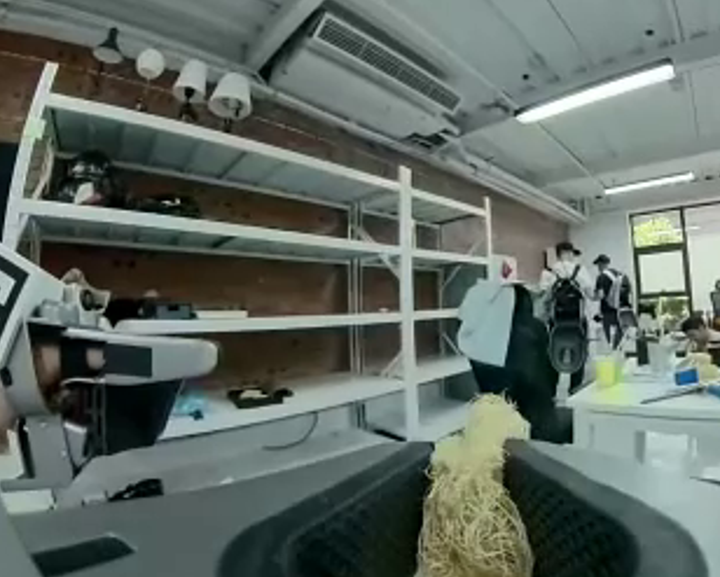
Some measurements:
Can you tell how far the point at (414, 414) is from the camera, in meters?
2.225 meters.
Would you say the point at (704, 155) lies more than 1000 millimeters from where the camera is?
Yes.
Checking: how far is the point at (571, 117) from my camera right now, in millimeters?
2791 millimeters.
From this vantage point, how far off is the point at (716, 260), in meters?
3.346 meters.
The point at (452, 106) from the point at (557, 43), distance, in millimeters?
932 millimeters.
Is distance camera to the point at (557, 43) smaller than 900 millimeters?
No.
